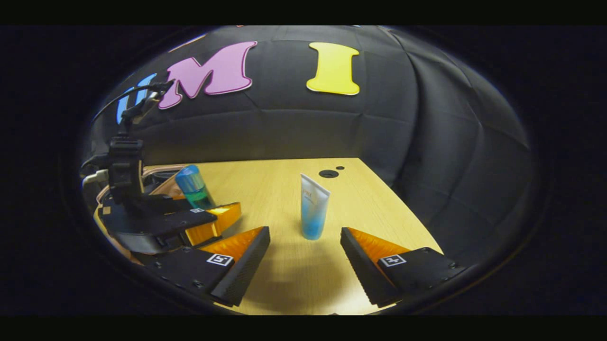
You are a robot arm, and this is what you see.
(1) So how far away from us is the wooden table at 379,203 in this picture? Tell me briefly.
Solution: Measured from the camera, the wooden table at 379,203 is 26.5 centimeters away.
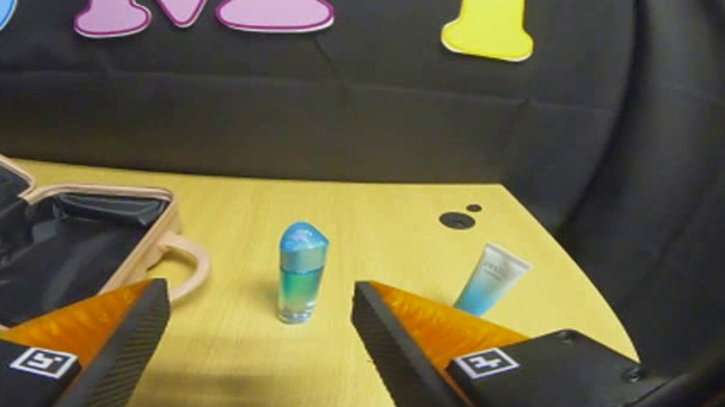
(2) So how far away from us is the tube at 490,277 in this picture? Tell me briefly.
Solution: Measured from the camera, the tube at 490,277 is 29.7 centimeters away.
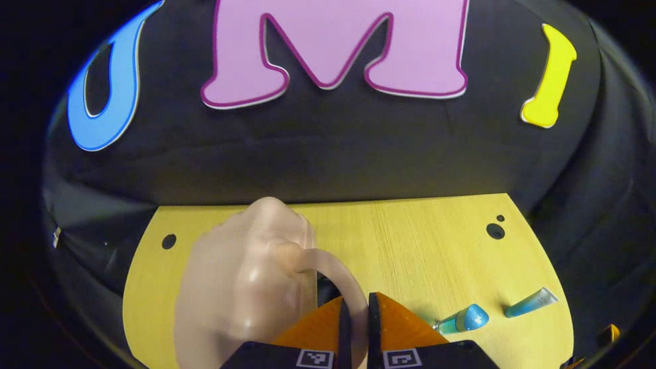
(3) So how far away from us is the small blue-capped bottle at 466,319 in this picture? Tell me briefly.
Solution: Measured from the camera, the small blue-capped bottle at 466,319 is 17.4 centimeters away.
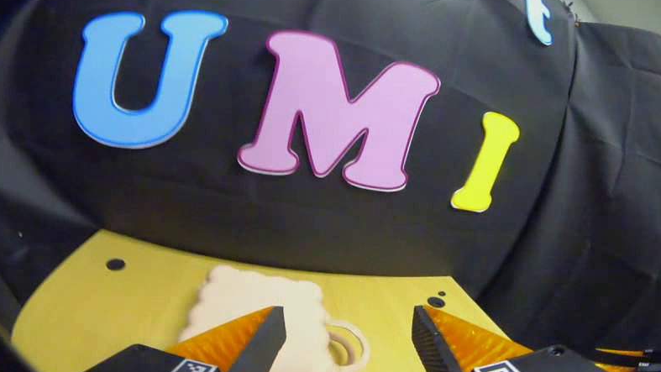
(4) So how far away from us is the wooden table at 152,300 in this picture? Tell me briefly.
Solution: Measured from the camera, the wooden table at 152,300 is 44.7 centimeters away.
